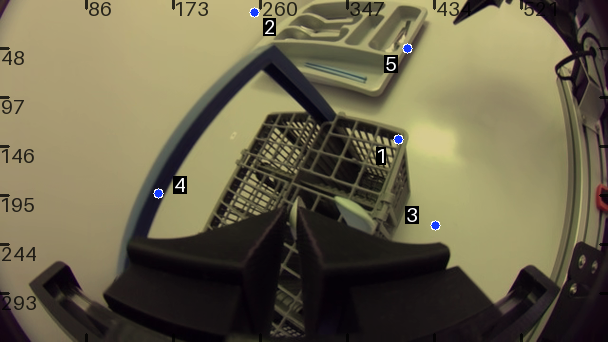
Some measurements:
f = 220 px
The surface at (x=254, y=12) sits sixty-eight centimetres from the camera.
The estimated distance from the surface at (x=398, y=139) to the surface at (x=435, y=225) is thirteen centimetres.
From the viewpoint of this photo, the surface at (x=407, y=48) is thirty centimetres away.
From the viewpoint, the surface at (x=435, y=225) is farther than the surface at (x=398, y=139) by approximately five centimetres.
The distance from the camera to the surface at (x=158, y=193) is nine centimetres.
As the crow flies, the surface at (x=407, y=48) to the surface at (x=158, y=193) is thirty-nine centimetres.
